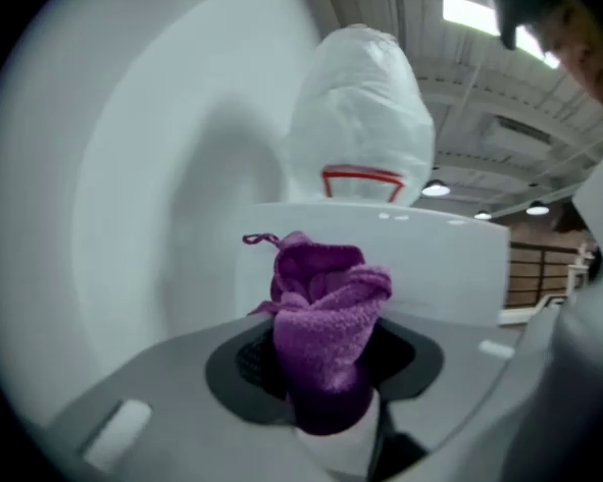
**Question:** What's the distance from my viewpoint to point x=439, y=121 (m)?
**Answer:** Point x=439, y=121 sits about 1.646 meters away.

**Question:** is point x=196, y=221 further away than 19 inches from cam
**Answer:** no

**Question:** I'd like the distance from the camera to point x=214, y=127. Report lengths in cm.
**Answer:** Depth: 24.5 centimeters.

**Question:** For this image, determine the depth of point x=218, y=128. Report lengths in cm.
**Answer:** 25.3 centimeters or so.

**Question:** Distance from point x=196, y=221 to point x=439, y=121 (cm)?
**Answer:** About 362.9 centimeters apart.

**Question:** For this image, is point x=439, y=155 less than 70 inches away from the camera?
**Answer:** no

